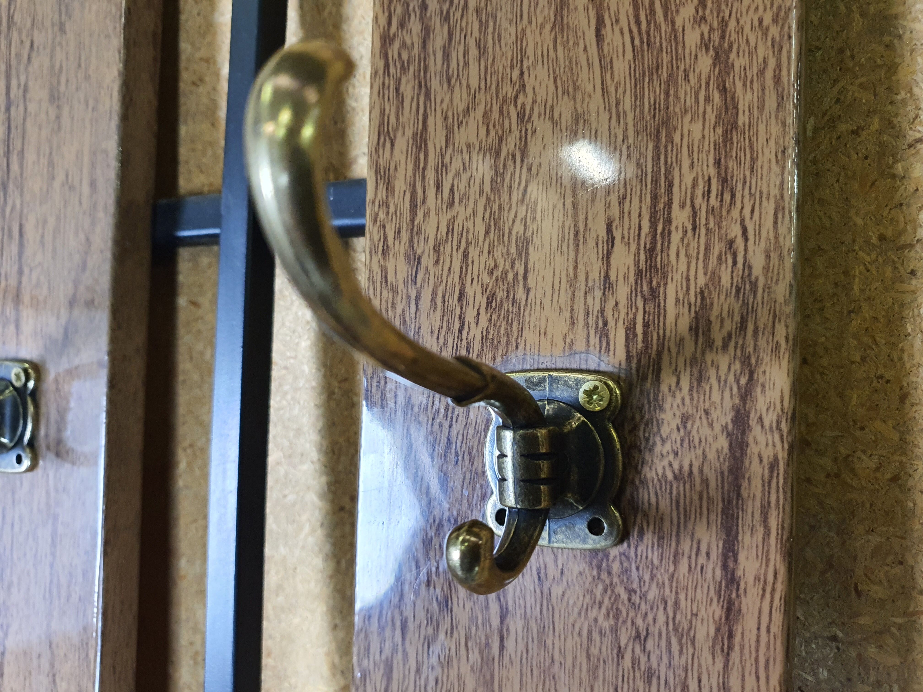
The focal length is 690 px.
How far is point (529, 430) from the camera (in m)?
0.10
